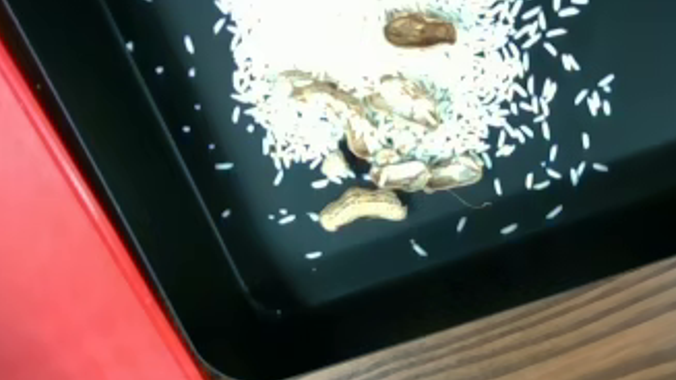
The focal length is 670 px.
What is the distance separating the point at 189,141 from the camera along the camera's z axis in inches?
10.46

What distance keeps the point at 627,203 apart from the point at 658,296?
44mm

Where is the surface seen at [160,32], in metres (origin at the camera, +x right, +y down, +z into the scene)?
(-0.063, -0.056, 0.256)

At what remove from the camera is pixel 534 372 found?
27.1 centimetres

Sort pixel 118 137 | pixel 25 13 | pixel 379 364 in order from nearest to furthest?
pixel 25 13, pixel 118 137, pixel 379 364

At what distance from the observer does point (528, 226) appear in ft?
0.828

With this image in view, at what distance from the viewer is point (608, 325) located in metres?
0.260

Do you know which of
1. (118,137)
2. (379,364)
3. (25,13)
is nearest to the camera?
(25,13)

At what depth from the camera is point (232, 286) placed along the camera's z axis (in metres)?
0.276

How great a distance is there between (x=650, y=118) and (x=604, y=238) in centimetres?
4.6

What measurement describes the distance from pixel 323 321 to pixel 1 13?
0.163 m

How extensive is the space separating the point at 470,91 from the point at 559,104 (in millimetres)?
33

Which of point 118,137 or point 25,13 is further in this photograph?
point 118,137

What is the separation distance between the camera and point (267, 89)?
25.5 cm

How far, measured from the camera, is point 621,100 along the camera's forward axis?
0.769 feet

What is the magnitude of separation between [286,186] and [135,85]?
66 mm

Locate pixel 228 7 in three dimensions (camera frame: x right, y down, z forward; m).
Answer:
(-0.038, -0.064, 0.249)

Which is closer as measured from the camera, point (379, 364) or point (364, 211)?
point (364, 211)

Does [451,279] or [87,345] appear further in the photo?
[87,345]

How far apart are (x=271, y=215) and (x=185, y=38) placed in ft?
0.236

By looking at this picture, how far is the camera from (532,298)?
0.740 ft

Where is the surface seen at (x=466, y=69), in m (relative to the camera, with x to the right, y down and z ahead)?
(0.046, -0.043, 0.239)

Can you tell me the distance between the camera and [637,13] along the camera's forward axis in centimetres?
22.6
